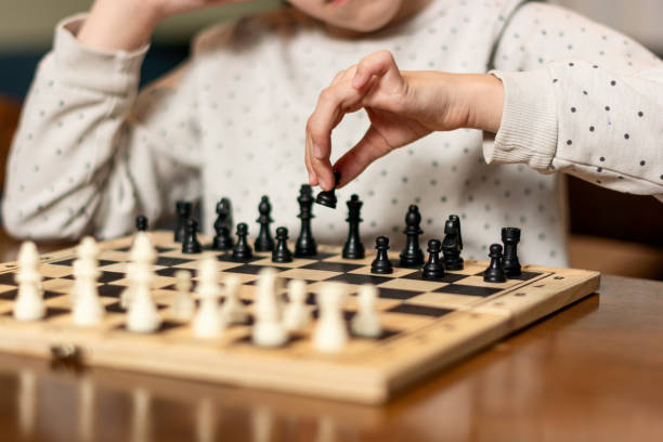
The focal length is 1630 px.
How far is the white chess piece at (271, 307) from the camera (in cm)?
122.0
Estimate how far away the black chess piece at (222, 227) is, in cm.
157.4
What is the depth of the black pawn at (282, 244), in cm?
149.7
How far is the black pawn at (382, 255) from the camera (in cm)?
144.2
